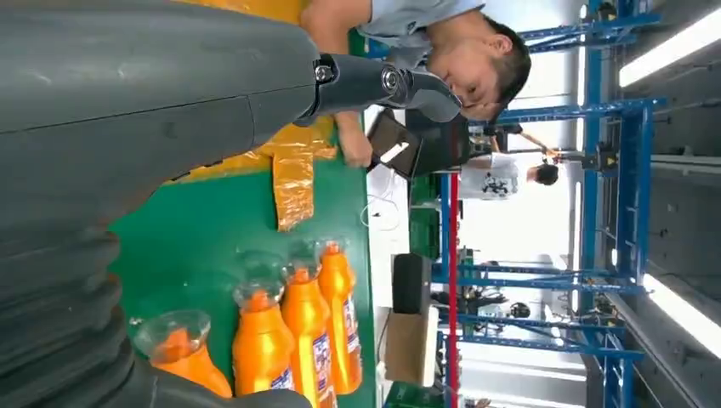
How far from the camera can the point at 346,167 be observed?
818 mm

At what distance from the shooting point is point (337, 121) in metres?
0.759
